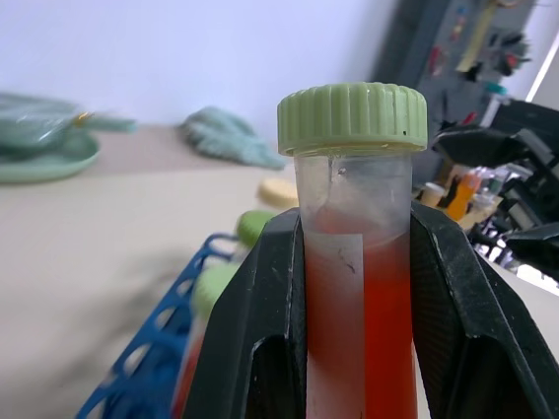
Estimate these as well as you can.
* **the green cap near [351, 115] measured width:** 1.2 centimetres
